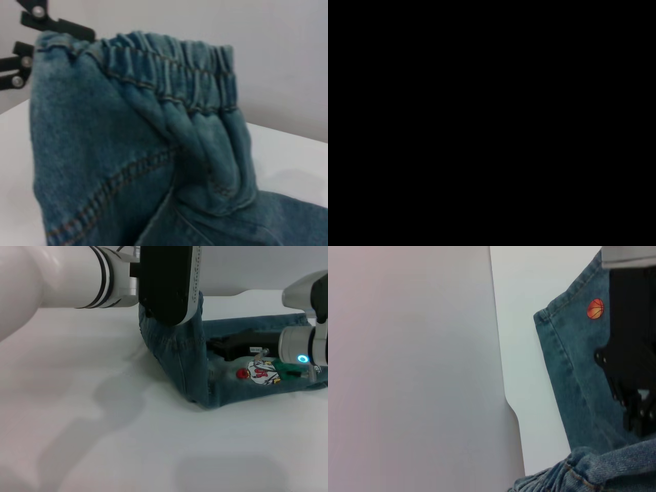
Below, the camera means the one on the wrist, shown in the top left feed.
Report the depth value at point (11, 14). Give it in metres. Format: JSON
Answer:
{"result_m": 0.683}
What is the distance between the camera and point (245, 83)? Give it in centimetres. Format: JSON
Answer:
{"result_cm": 40.5}
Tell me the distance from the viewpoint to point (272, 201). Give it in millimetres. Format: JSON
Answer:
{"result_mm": 293}
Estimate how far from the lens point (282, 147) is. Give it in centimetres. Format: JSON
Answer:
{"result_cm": 35.6}
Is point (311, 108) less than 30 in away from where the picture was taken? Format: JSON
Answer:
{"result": true}
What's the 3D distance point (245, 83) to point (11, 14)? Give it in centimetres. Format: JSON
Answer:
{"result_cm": 55.3}
